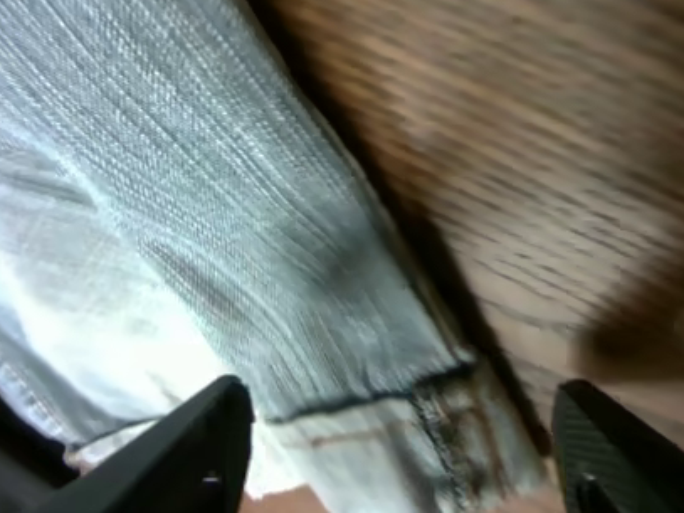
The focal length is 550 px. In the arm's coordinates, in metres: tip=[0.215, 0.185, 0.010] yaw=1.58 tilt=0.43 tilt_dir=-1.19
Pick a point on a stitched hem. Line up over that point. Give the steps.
Stitched hem: pixel (370, 387)
Going straight down, the gripper lands at: (426, 354)
Error right in the picture ≈ -0.011 m
Error up in the picture ≈ -0.012 m
Picture right, in the arm's axes = (cos(yaw), sin(yaw)) = (cos(1.58), sin(1.58)) = (-0.009, 1.000)
Picture up, in the arm's axes = (-sin(yaw), cos(yaw)) = (-1.000, -0.009)
Move = error right · picture right + error up · picture up = -0.011 · (-0.009, 1.000) + (-0.012) · (-1.000, -0.009) = (0.012, -0.011) m
Goal = tip + move = (0.215, 0.185) + (0.012, -0.011) = (0.227, 0.174) m
Distance to move = √(0.012² + (-0.011)²) = 0.016 m
Lined up before the move (within 0.02 m)? 0.016 < 0.02, so yes
